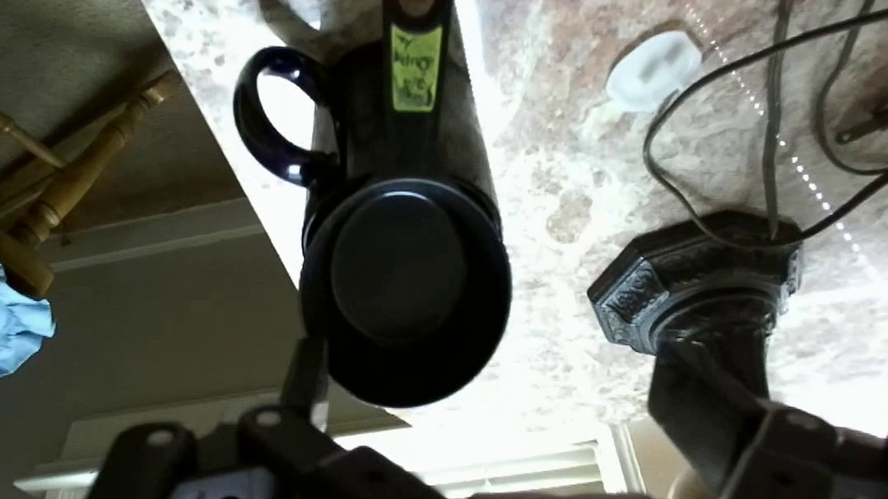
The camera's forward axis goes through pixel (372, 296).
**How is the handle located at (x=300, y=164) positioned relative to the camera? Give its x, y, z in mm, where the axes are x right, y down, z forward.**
(-27, -50, 229)

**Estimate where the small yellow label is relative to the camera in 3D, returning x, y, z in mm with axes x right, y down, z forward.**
(13, -82, 196)

